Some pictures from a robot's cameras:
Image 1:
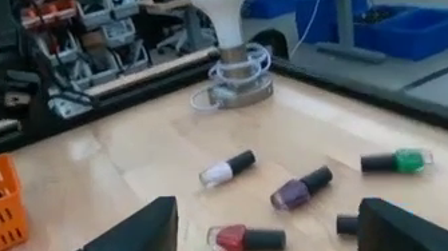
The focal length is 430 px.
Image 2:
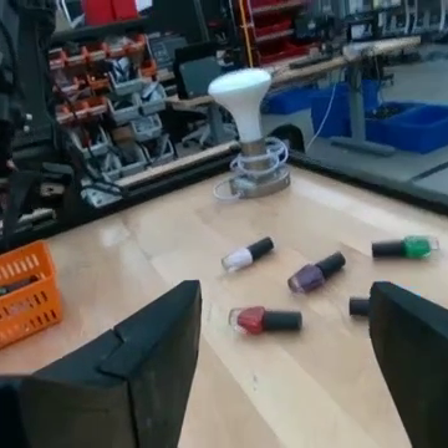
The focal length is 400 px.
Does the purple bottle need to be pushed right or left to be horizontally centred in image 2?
Left.
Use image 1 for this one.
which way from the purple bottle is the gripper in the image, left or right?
Left.
